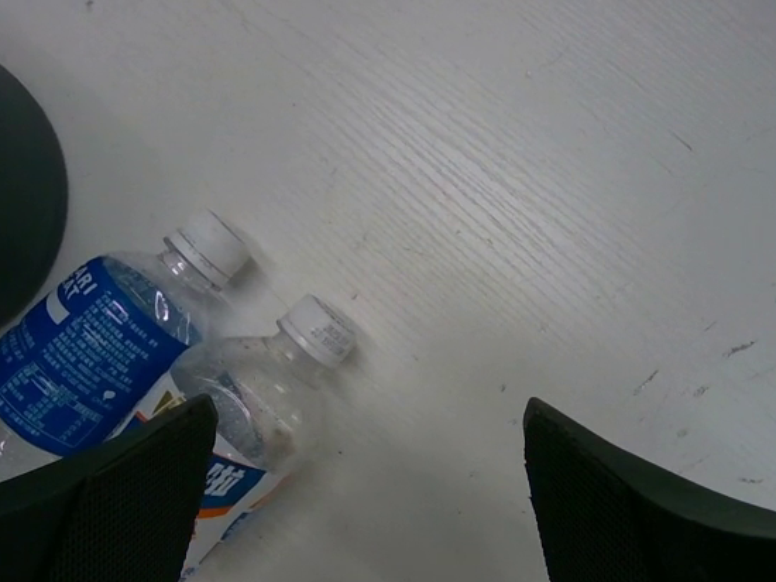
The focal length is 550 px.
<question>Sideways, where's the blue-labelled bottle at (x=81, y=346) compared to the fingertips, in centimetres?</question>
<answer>11.3 cm to the left</answer>
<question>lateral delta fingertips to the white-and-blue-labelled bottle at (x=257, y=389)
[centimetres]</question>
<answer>4.5 cm to the left</answer>
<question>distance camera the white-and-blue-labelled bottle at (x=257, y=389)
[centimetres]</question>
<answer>21.0 cm</answer>
